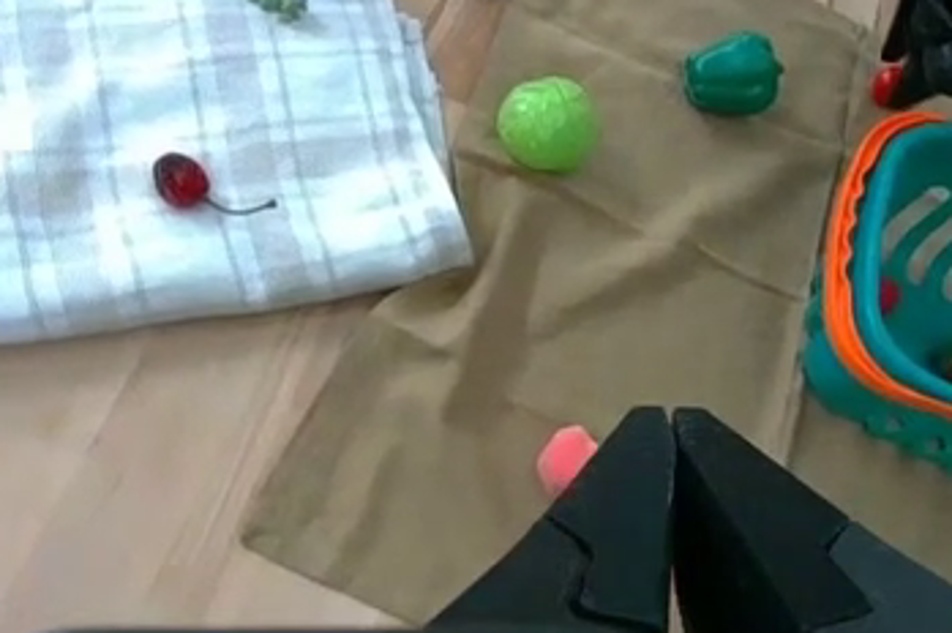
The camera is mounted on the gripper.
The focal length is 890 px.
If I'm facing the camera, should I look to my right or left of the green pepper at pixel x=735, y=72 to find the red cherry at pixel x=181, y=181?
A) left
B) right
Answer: B
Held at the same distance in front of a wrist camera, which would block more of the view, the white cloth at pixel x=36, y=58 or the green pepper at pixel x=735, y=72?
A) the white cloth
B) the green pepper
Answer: A
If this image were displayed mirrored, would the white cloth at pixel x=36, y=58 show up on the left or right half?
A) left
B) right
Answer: B
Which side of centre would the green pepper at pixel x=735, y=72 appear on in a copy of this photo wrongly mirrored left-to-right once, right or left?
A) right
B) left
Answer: B
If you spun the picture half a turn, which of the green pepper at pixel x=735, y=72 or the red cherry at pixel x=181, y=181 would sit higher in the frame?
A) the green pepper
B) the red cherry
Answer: B
